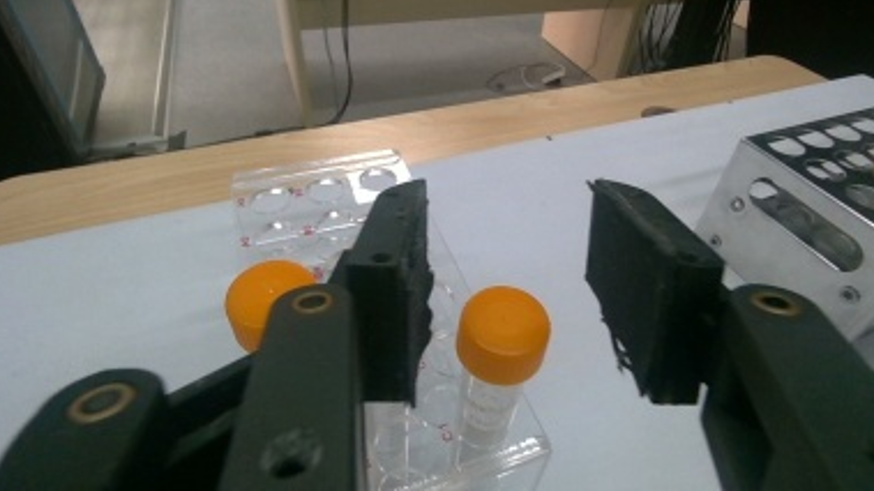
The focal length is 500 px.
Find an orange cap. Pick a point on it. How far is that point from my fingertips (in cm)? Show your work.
Where the fingertips would meet: pixel (502, 223), depth ≈ 11.2 cm
Orange cap: pixel (503, 323), depth ≈ 11.2 cm
Forward = object depth - fingertip depth = 11.2 - 11.2 = 0.0 cm
Right of the fingertips ≈ 0.0 cm
Down from the fingertips ≈ 2.3 cm
Straight-line distance = sqrt(forward^2 + right^2 + down^2) = sqrt(0.0^2 + 0.0^2 + 2.3^2) = 2.3 cm
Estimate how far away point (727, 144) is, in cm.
40.8
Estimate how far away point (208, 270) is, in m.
0.27
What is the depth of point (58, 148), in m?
1.16
